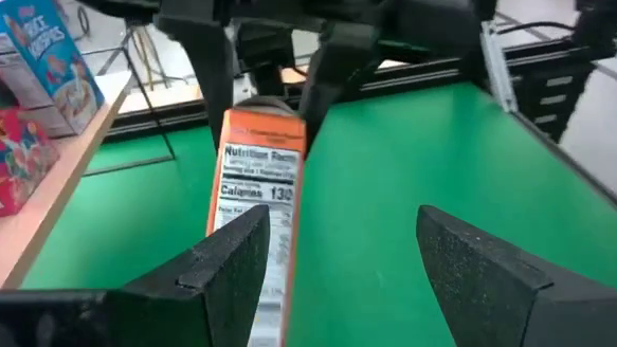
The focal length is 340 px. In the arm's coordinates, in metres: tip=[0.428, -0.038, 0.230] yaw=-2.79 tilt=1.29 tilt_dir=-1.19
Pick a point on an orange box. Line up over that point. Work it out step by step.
Orange box: at (261, 150)
Where the gripper would land: below the picture
Error right in the picture ≈ -0.034 m
Error up in the picture ≈ 0.052 m
Picture right, in the arm's axes = (cos(yaw), sin(yaw)) = (cos(-2.79), sin(-2.79)) = (-0.939, -0.344)
Picture up, in the arm's axes = (-sin(yaw), cos(yaw)) = (0.344, -0.939)
Move = error right * picture right + error up * picture up = -0.034 * (-0.939, -0.344) + 0.052 * (0.344, -0.939) = (0.050, -0.037) m
New position = tip + move = (0.428, -0.038) + (0.050, -0.037) = (0.478, -0.075) m
Length of the move = sqrt(0.050^2 + (-0.037)^2) = 0.062 m
Lined up before the move (within 0.02 m)? 0.062 >= 0.02, so no
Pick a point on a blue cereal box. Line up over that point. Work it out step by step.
Blue cereal box: at (19, 33)
Where the gripper would land: below the picture
Error right in the picture ≈ -0.245 m
Error up in the picture ≈ 0.204 m
Picture right, in the arm's axes = (cos(yaw), sin(yaw)) = (cos(-2.79), sin(-2.79)) = (-0.939, -0.344)
Picture up, in the arm's axes = (-sin(yaw), cos(yaw)) = (0.344, -0.939)
Move = error right * picture right + error up * picture up = -0.245 * (-0.939, -0.344) + 0.204 * (0.344, -0.939) = (0.300, -0.107) m
New position = tip + move = (0.428, -0.038) + (0.300, -0.107) = (0.728, -0.145) m
Length of the move = sqrt(0.300^2 + (-0.107)^2) = 0.319 m
Lined up before the move (within 0.02 m)? 0.319 >= 0.02, so no
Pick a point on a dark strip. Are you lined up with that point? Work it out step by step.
Dark strip: at (238, 177)
Where the gripper would land: below the picture
Error right in the picture ≈ -0.045 m
Error up in the picture ≈ 0.042 m
Picture right, in the arm's axes = (cos(yaw), sin(yaw)) = (cos(-2.79), sin(-2.79)) = (-0.939, -0.344)
Picture up, in the arm's axes = (-sin(yaw), cos(yaw)) = (0.344, -0.939)
Move = error right * picture right + error up * picture up = -0.045 * (-0.939, -0.344) + 0.042 * (0.344, -0.939) = (0.057, -0.024) m
New position = tip + move = (0.428, -0.038) + (0.057, -0.024) = (0.485, -0.062) m
Length of the move = sqrt(0.057^2 + (-0.024)^2) = 0.062 m
Lined up (within 0.02 m)? 0.062 >= 0.02, so no
